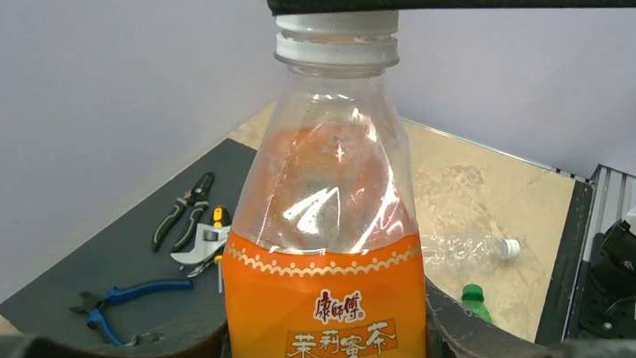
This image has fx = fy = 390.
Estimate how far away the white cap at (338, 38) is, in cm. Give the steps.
True size ≈ 2.7 cm
Edge pixels: (277, 38), (393, 38)
Size in the image = 393 - 277 = 116 px
Depth = focal length * true size / size in the image = 390 * 2.7 / 116 = 9.1 cm
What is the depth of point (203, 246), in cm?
55.1
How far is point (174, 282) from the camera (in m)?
0.54
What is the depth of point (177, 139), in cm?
72.3
